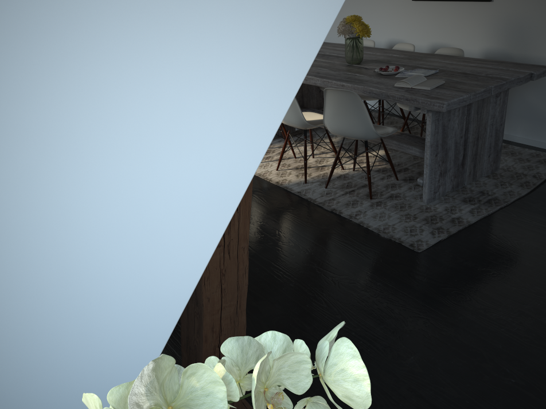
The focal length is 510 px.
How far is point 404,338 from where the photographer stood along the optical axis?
2.31 m

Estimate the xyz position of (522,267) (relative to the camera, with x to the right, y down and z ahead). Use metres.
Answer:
(1.34, 0.34, 2.73)

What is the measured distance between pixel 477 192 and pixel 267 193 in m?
1.50

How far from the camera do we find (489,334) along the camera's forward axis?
2286 mm

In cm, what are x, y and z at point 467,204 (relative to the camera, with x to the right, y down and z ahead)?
(130, 0, 342)

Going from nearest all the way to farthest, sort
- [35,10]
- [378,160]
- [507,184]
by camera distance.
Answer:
[35,10]
[507,184]
[378,160]

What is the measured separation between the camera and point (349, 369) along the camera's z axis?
32cm

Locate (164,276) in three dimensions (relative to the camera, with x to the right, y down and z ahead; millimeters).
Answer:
(-140, 93, 654)

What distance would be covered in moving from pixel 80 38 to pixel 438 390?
1962 millimetres

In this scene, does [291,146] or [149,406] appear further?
[291,146]

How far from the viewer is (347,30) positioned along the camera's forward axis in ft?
12.8

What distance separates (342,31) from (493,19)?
134cm

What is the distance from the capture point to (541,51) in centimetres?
399

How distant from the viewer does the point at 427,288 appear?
263cm

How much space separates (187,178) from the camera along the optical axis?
0.63m

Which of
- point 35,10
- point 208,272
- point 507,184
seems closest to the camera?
point 35,10

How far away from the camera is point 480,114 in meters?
3.50

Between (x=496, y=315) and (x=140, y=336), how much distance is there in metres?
2.16

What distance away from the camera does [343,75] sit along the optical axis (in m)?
3.72

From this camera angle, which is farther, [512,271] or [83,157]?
[512,271]

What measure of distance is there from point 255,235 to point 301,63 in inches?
104

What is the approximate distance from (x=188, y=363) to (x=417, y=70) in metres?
2.79

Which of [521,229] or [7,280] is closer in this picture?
[7,280]
